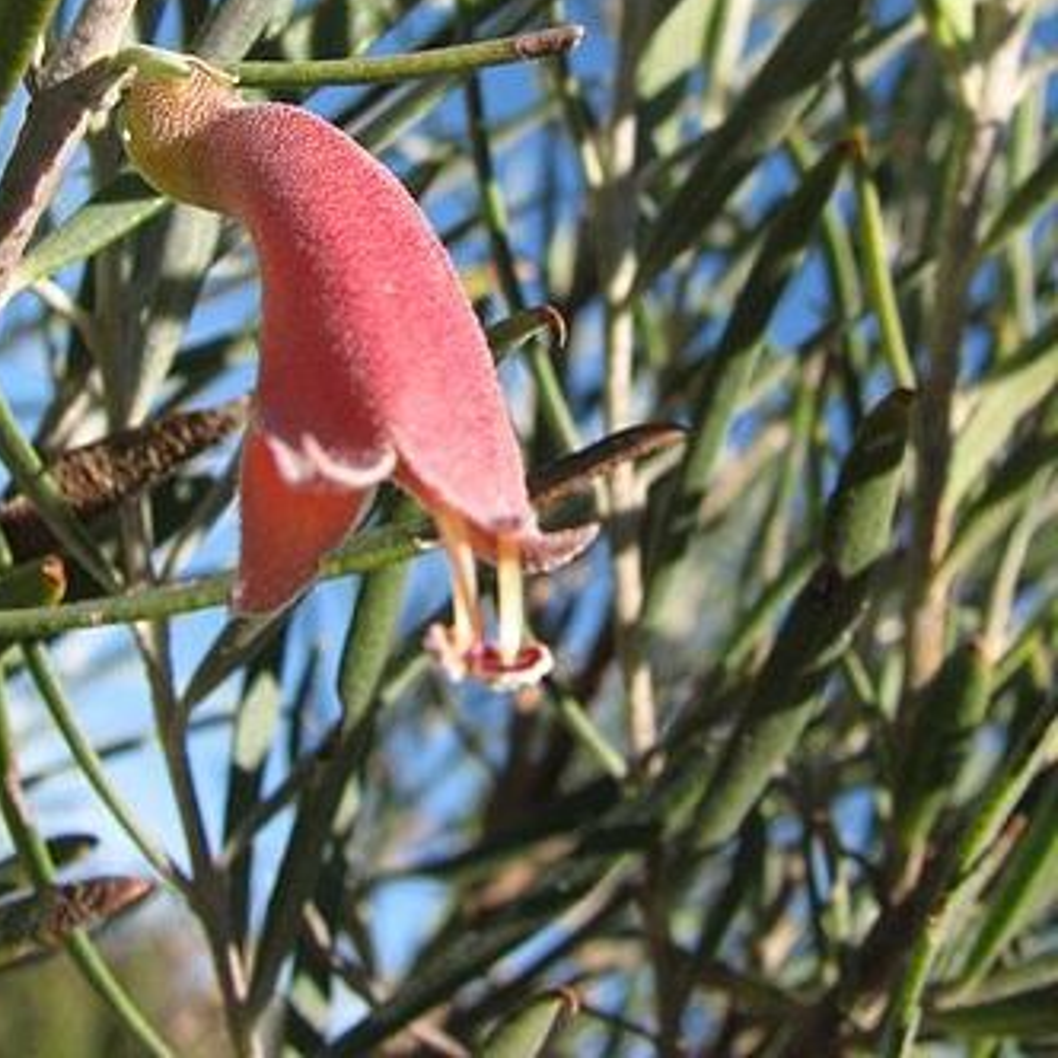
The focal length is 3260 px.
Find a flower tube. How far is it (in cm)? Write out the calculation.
Position in the image: (355, 361)
Edge pixels: (208, 68), (508, 686)
Span in the image = sqrt((508 - 208)^2 + (686 - 68)^2) = 687 px
Actual span ≈ 2.5 cm
Distance from the camera = focal length * actual span / span in the image = 3260 * 2.5 / 687 = 11.9 cm
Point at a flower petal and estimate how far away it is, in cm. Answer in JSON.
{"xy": [285, 527], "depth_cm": 11.8}
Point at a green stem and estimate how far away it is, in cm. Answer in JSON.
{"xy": [125, 607], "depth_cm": 13.8}
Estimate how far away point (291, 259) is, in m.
0.122
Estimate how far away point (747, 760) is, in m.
0.164
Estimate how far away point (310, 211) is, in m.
0.124
